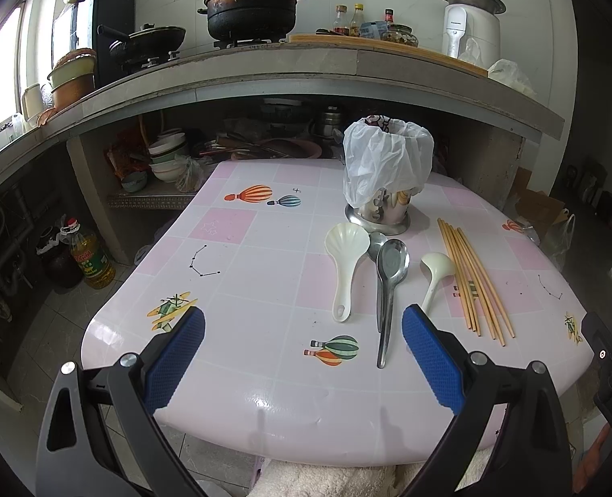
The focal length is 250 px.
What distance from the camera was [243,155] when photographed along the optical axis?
67.2 cm

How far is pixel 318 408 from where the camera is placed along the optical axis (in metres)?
0.192

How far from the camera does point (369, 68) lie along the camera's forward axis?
0.373 metres

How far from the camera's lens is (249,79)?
0.411 meters

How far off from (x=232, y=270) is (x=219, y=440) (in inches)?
8.71

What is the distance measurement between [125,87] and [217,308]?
0.616 m

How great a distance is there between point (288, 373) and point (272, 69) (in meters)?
0.509

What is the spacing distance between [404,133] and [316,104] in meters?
0.632

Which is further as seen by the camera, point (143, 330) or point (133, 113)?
point (133, 113)

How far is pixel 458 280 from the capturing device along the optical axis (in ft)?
1.019

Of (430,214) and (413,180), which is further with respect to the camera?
(430,214)

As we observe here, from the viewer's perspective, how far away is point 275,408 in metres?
0.191

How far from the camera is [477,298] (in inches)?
11.26

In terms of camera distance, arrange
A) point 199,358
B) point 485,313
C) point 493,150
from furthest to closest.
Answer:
point 493,150 > point 485,313 > point 199,358

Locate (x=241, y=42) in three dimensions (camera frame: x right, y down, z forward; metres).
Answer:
(-0.190, -0.602, 0.521)

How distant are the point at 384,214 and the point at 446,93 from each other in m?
0.308

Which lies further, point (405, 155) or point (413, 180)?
point (413, 180)

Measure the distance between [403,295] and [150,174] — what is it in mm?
957

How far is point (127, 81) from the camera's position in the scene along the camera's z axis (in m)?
0.397

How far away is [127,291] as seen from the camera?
281 millimetres

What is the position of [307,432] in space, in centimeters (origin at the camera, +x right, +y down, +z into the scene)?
(0.2, 16.2, 17.3)

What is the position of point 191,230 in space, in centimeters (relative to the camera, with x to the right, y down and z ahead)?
(-19.7, -3.1, 39.4)

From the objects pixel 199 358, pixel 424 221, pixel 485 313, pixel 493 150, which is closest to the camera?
pixel 199 358
